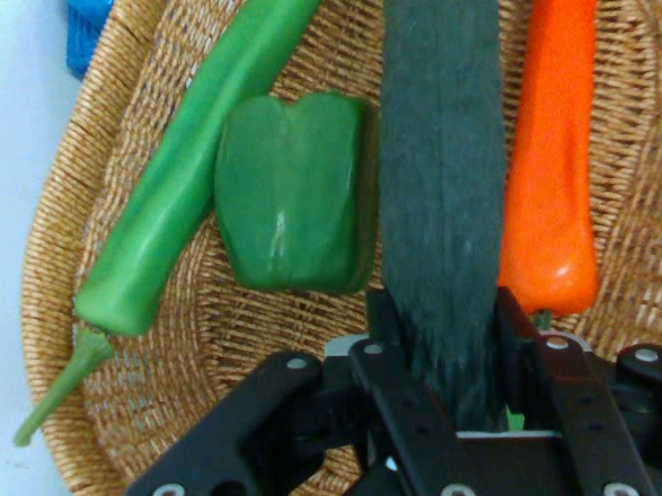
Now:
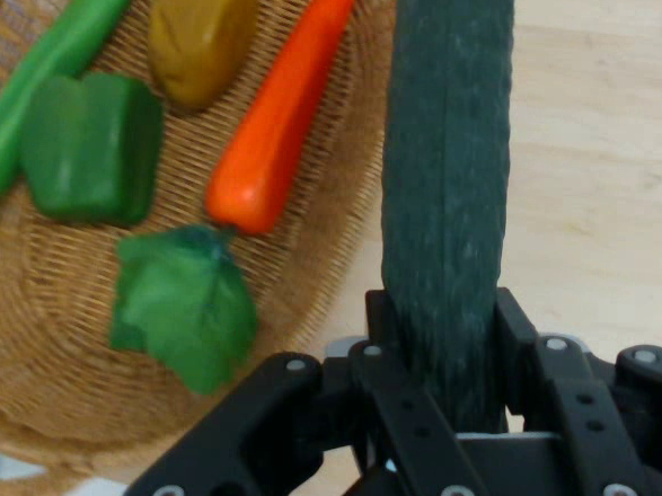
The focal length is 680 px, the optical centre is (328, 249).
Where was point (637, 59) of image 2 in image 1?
out of view
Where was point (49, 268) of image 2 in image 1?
[235, 345]
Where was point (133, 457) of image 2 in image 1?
out of view
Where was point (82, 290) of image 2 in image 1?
hidden
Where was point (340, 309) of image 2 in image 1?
hidden
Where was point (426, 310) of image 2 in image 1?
moved
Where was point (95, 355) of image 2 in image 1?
hidden
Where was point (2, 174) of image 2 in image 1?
[184, 229]
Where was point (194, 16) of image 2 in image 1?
hidden
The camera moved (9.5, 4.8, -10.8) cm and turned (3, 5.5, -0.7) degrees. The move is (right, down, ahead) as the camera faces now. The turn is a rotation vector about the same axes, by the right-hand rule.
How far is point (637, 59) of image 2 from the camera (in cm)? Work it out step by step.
Match in image 1: out of view, so can't triangulate
Depth by eye: about 38.1 cm
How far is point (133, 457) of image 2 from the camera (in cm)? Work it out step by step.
Match in image 1: out of view, so can't triangulate
Depth by eye: about 33.4 cm
